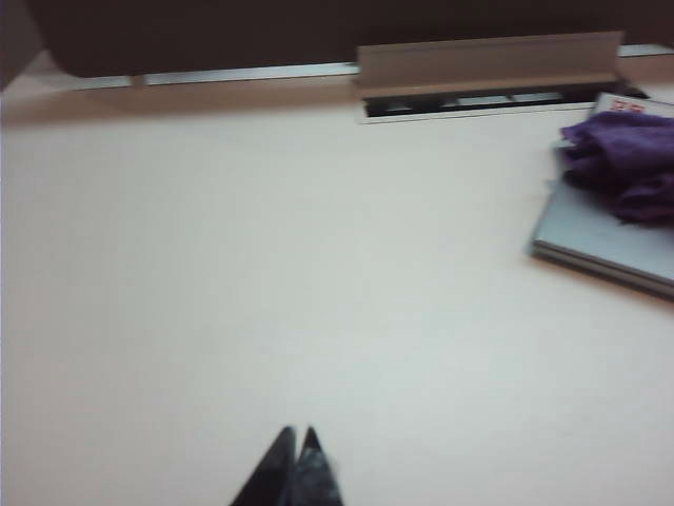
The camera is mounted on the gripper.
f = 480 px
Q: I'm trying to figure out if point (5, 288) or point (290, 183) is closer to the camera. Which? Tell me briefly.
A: In the depth comparison of point (5, 288) and point (290, 183), the closer one is point (5, 288).
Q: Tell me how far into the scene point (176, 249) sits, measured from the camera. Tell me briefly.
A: Seen from the camera, point (176, 249) lies at a depth of 43.2 centimeters.
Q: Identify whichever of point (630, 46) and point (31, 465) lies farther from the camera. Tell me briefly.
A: As for point (630, 46) and point (31, 465), the farther away is point (630, 46).
